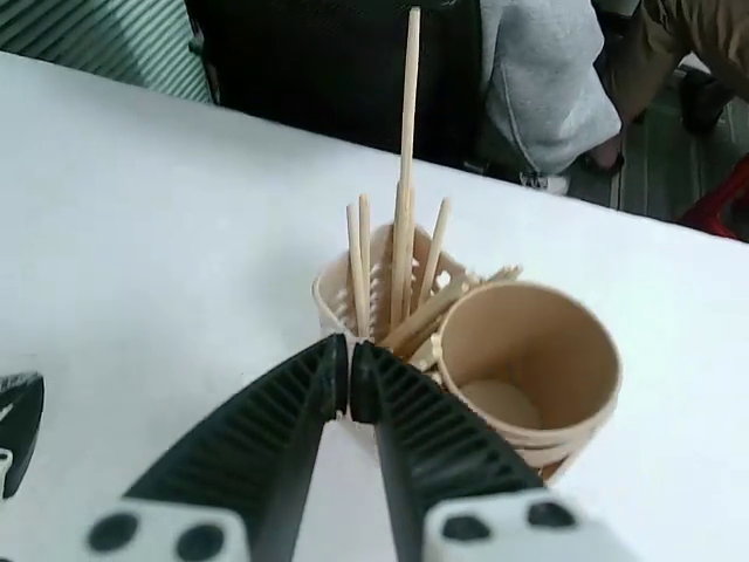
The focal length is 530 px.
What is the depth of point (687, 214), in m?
1.367
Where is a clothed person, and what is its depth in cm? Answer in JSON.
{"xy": [544, 69], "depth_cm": 50.3}
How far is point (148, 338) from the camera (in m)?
0.426
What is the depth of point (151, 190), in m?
0.529
